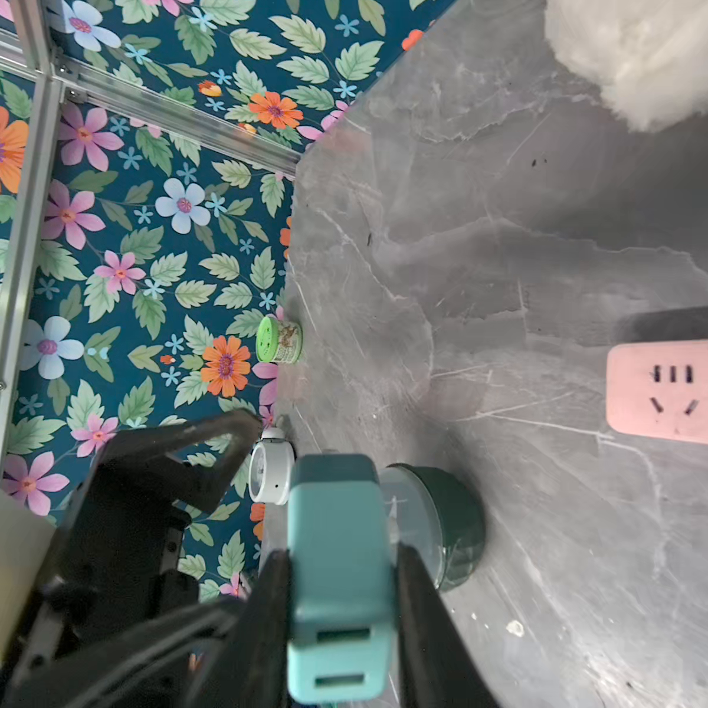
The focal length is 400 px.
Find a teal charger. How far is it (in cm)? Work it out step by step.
Pixel: (343, 603)
Edge pixels: (292, 578), (394, 579)
Size in the image = sqrt((394 - 292)**2 + (579 - 578)**2) = 102 px
Physical size ~ 2.2 cm
Distance from the camera = focal length * physical size / size in the image = 400 * 2.2 / 102 = 8.6 cm
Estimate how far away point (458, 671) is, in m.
0.061
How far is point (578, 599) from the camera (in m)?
0.238
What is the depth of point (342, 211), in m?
0.549
